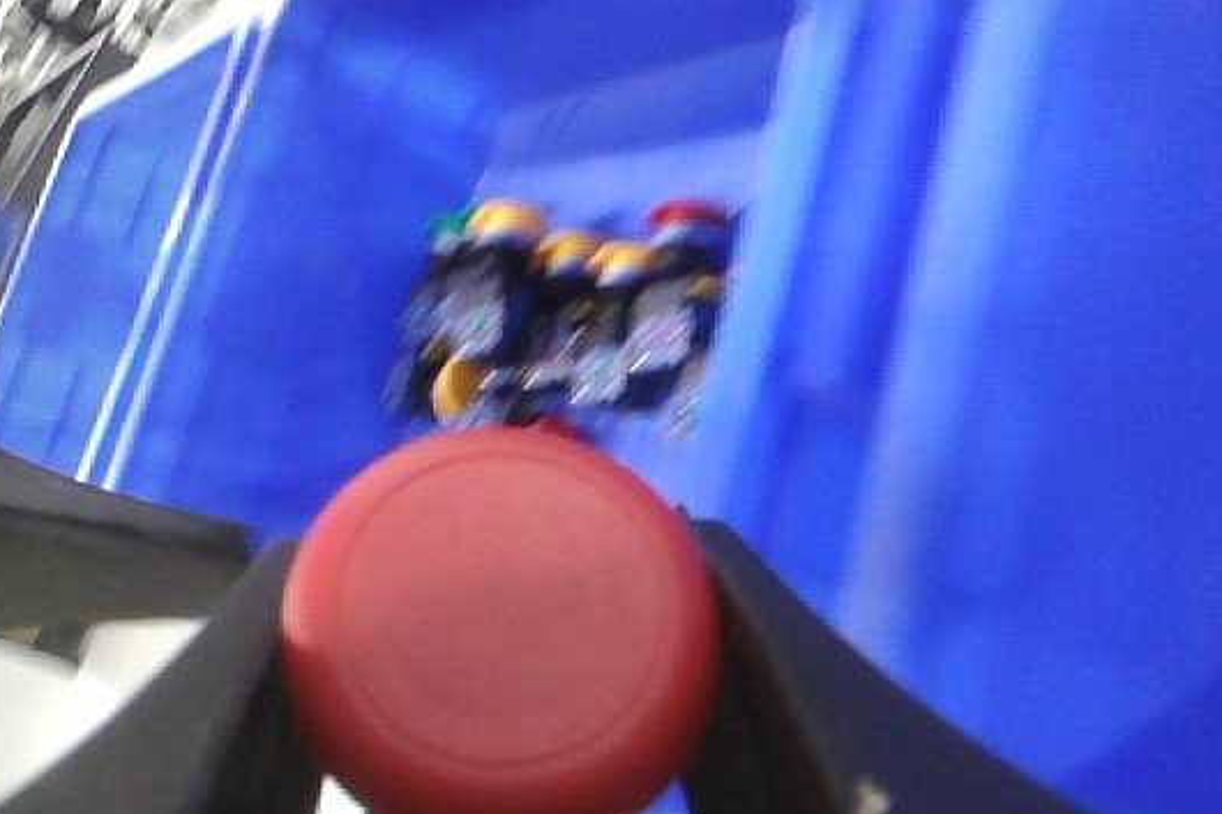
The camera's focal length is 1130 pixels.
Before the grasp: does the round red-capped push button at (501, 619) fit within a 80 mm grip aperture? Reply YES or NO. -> YES
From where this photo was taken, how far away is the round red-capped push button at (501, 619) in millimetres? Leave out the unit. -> 94
